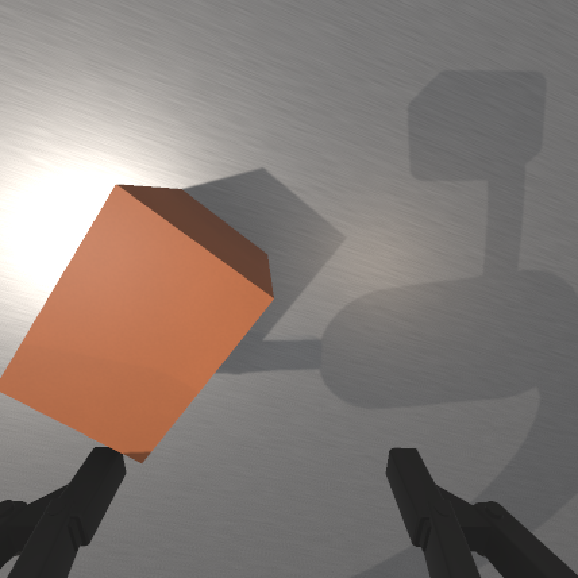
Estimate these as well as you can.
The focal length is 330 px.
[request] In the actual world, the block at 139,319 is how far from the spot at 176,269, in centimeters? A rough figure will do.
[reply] Looks like 2 centimeters.
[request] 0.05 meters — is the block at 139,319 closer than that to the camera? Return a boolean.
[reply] False
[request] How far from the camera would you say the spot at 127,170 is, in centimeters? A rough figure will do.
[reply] It's 15 centimeters away.
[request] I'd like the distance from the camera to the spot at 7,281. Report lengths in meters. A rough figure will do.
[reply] Maybe 0.15 meters.
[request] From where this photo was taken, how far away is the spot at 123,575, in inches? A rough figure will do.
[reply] It's roughly 8 inches from the lens.
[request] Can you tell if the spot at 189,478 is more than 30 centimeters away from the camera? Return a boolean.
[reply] False
